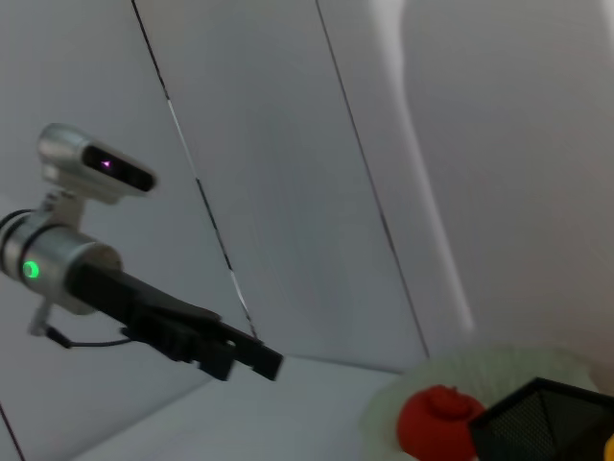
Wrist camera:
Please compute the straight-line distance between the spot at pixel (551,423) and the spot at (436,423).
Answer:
11.2 centimeters
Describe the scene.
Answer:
A silver and black robot arm with a small camera on top extends from the left against pale panelled walls. At the lower right, a rounded red object and a black mesh-like item sit by something pale green, with a bit of yellow-orange at the very edge. The view is tilted and slightly blurry.
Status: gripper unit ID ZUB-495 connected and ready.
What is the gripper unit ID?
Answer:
ZUB-495
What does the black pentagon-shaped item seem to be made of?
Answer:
It seems to be made of a dark mesh, possibly plastic or metal.
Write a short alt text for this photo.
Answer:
A robot arm with a camera and black gripper reaches over a white surface toward a few colorful objects in the corner.
